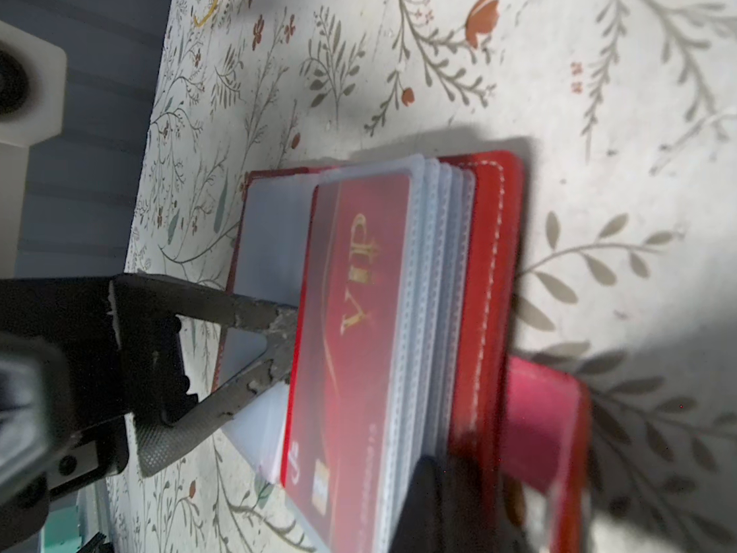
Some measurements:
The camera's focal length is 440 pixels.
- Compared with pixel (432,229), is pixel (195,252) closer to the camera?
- No.
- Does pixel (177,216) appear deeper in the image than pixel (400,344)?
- Yes.
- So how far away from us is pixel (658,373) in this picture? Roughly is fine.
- 7 cm.
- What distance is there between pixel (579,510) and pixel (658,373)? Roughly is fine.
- 3 cm.
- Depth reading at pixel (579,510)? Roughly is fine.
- 8 cm.
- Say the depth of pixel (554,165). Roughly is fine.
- 8 cm.
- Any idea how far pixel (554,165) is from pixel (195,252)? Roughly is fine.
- 26 cm.
